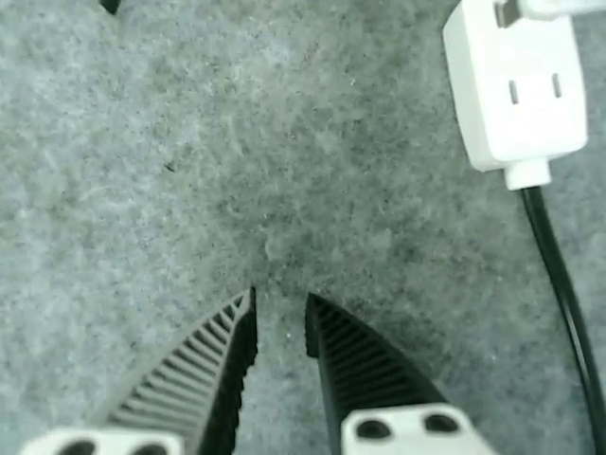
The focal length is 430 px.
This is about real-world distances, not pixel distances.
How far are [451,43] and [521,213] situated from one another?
52 millimetres

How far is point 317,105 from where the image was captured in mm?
120

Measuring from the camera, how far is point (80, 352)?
0.12m

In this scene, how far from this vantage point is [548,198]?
124 millimetres

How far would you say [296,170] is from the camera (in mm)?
121

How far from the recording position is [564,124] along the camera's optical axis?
10.9cm

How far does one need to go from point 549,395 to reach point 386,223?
7.1 centimetres

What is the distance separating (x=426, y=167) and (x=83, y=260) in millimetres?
100

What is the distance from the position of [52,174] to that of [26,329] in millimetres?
44

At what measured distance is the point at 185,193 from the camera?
0.12m

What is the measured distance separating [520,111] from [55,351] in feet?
0.46

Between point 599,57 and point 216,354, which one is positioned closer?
point 216,354

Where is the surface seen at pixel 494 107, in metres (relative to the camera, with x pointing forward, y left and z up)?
(0.109, -0.051, 0.029)

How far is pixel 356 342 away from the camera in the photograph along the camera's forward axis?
93 millimetres

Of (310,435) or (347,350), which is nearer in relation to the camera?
(347,350)

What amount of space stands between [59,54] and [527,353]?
15.6 centimetres

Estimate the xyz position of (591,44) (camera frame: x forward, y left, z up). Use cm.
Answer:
(12.3, -8.5, 5.1)

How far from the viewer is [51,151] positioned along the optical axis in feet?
0.39

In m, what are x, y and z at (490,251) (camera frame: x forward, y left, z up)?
(0.124, -0.057, -0.008)

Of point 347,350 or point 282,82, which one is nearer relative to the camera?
point 347,350

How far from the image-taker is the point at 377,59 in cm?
12.0
